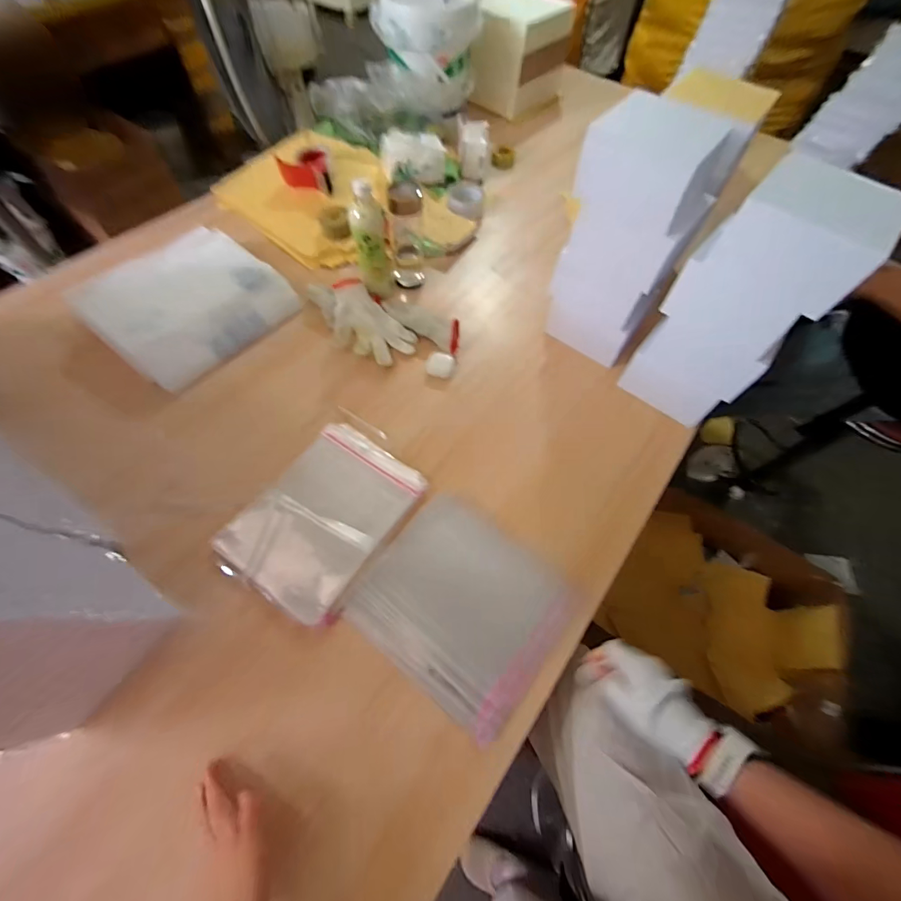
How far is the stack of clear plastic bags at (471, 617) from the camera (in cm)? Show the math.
Edge pixels: (386, 546), (537, 673)
True size ~ 27.1 cm
Apparent size = sqrt((537 - 386)**2 + (673 - 546)**2) = 197 px
Focal length ~ 400 px
Depth = focal length * true size / apparent size = 400 * 27.1 / 197 = 55.0 cm
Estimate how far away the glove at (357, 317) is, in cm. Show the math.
Edge pixels: (310, 286), (391, 365)
True size ~ 22.0 cm
Apparent size = sqrt((391 - 310)**2 + (365 - 286)**2) = 113 px
Depth = focal length * true size / apparent size = 400 * 22.0 / 113 = 77.9 cm
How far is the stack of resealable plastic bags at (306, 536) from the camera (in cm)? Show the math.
Edge pixels: (375, 442), (260, 592)
True size ~ 27.8 cm
Apparent size = sqrt((375 - 260)**2 + (592 - 442)**2) = 189 px
Depth = focal length * true size / apparent size = 400 * 27.8 / 189 = 58.8 cm
